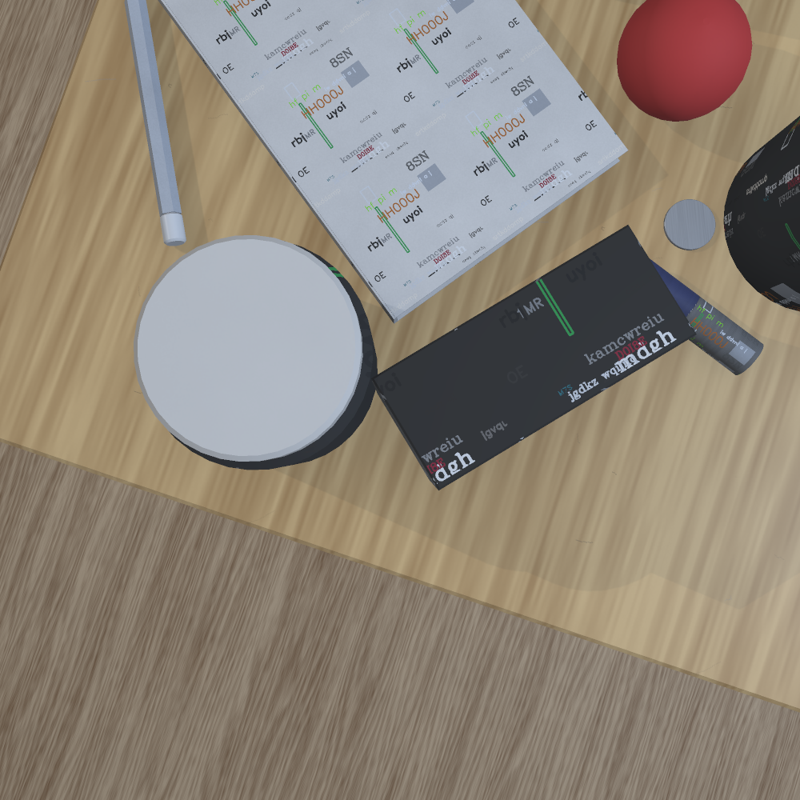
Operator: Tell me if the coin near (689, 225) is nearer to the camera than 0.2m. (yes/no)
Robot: no
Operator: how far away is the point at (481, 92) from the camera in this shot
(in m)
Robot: 0.380m
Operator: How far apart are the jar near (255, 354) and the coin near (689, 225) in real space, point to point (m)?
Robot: 0.222m
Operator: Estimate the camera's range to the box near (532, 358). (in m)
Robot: 0.297m
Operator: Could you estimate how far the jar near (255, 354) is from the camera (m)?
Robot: 0.291m
